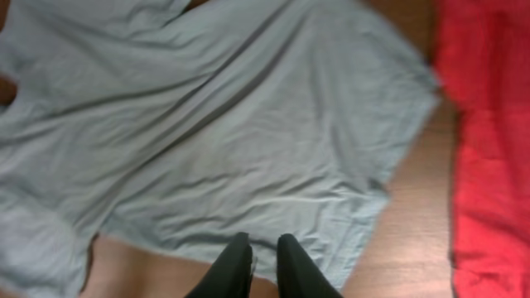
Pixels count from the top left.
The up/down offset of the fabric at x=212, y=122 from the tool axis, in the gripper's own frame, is 59 mm down.
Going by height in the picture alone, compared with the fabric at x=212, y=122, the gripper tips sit lower.
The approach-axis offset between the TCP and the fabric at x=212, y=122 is 303 mm.
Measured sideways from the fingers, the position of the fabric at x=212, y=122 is 76 mm left.
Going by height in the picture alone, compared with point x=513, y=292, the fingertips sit higher.
